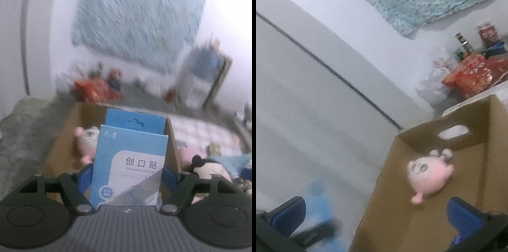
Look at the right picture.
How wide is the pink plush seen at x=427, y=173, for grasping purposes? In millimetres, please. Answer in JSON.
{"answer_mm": 108}

